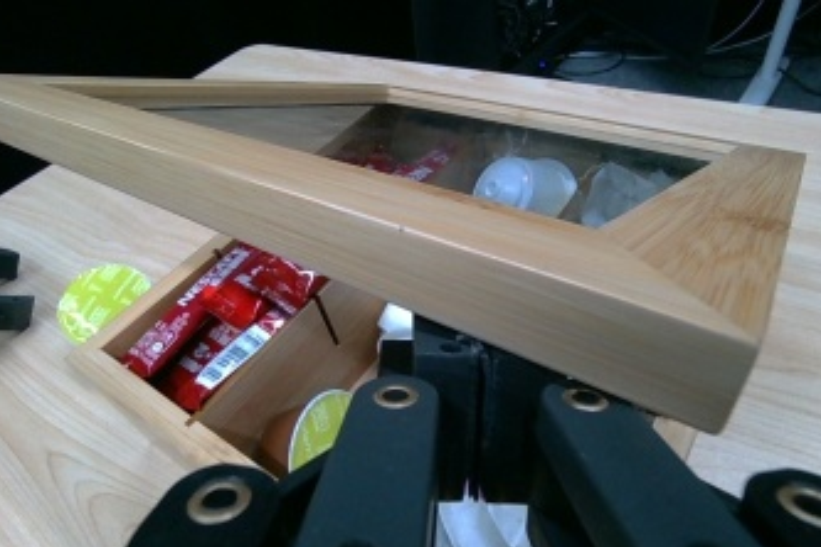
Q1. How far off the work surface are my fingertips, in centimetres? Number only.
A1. 14.6

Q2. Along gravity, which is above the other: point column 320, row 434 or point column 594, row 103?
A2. point column 320, row 434

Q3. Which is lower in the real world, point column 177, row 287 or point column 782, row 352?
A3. point column 782, row 352

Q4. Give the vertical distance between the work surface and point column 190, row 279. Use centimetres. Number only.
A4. 7.4

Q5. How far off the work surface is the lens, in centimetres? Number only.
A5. 23.2

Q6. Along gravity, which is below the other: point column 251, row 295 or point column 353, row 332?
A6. point column 353, row 332

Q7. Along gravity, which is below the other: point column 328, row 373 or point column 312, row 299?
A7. point column 328, row 373

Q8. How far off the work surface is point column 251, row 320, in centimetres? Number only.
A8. 7.7

